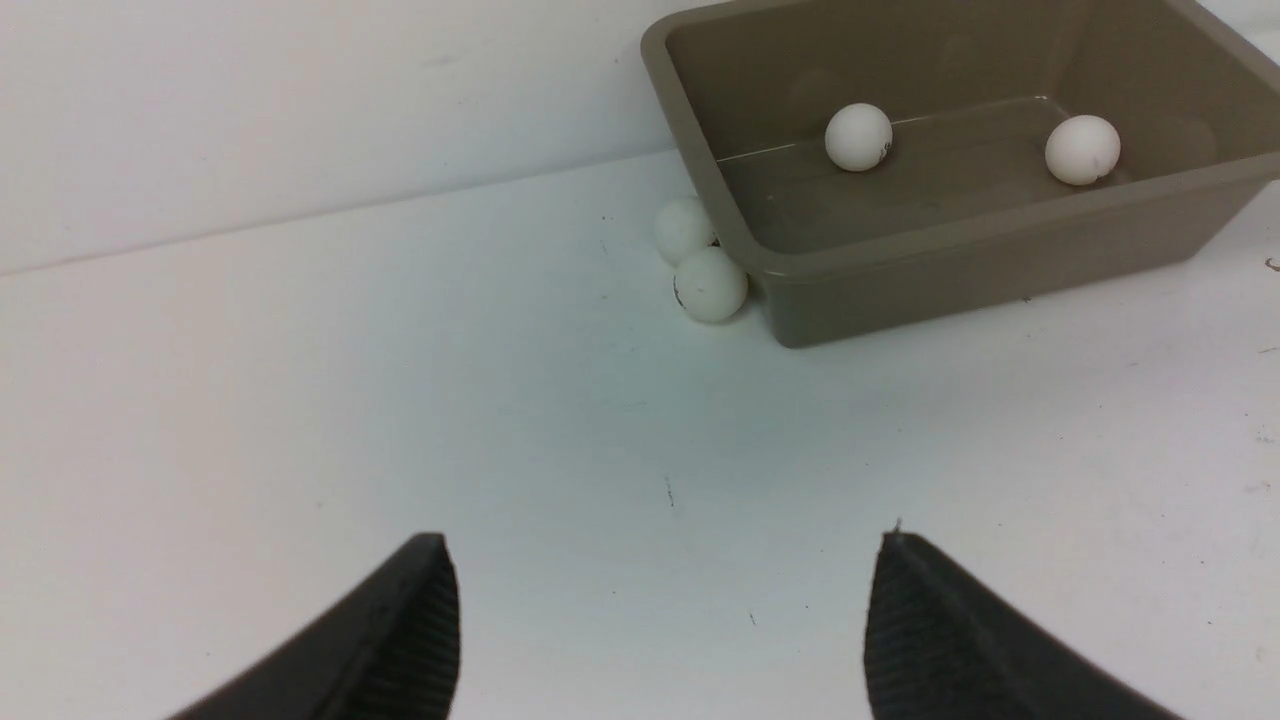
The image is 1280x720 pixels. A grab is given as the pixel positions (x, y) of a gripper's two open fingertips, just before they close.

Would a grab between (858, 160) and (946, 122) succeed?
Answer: No

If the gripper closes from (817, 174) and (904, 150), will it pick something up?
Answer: Yes

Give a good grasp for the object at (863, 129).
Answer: [[804, 157], [907, 157]]

